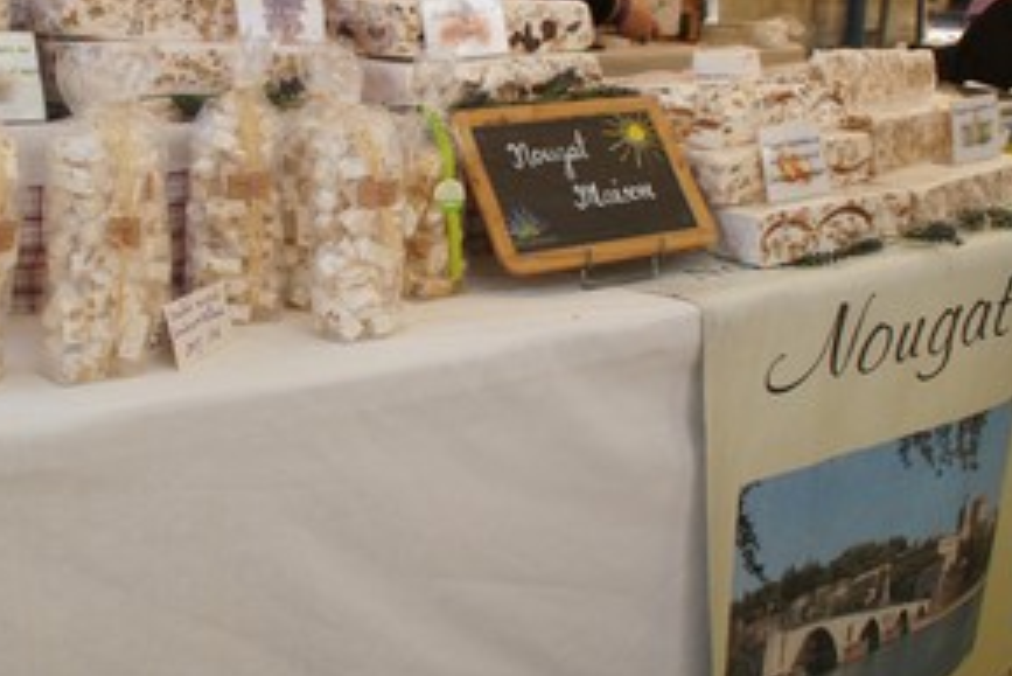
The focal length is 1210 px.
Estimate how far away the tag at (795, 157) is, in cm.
150.0
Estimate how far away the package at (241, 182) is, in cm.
129.5
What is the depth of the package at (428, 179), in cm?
129.3
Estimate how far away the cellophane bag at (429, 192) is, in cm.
129.3
